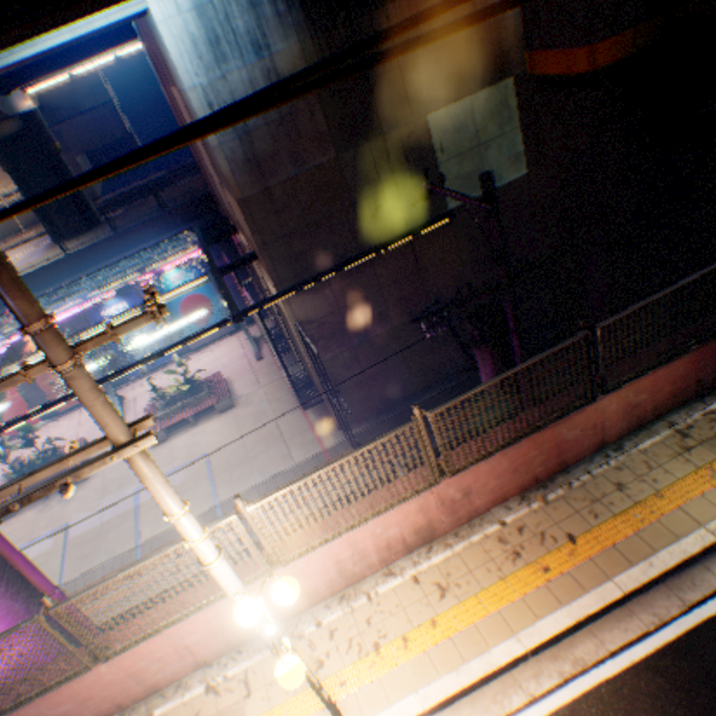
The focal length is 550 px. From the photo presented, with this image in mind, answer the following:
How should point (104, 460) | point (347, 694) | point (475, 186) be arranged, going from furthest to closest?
point (475, 186) > point (347, 694) > point (104, 460)

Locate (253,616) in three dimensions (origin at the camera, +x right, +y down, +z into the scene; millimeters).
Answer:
(-1072, 2656, 5550)

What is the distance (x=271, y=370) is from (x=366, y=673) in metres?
19.8

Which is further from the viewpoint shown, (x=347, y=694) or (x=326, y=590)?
(x=326, y=590)

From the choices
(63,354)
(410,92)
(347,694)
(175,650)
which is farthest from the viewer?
(410,92)

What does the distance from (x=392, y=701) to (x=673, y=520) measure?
13.9ft

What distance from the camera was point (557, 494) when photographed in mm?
8114

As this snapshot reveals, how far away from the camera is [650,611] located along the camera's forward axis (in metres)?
6.61

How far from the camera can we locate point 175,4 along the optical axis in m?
13.6

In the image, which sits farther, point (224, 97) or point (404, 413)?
point (404, 413)

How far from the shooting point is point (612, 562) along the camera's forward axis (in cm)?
703

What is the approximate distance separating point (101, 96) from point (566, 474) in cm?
4469

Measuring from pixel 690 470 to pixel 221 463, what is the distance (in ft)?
55.4

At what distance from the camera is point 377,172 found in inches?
672

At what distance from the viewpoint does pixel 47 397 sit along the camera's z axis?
2812cm

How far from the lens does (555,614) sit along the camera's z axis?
6706 millimetres

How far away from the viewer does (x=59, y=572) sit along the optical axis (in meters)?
18.9

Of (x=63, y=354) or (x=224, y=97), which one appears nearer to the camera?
(x=63, y=354)

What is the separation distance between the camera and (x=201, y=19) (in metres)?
13.9

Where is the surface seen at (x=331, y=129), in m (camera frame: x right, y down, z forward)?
(-0.77, -6.49, 16.07)

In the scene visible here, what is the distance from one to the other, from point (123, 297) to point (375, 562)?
23578mm

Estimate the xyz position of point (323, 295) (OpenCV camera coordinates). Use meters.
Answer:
(-1.16, -2.00, 18.11)

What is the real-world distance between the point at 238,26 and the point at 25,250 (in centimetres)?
3114
